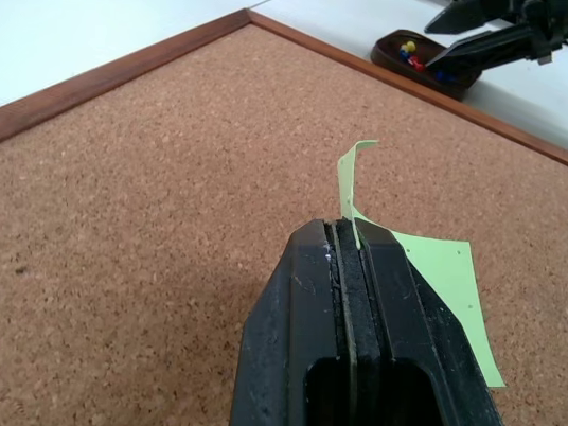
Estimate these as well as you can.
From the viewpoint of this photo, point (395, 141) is 25 cm away.
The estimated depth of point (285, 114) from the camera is 24 cm.
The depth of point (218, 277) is 15 cm.
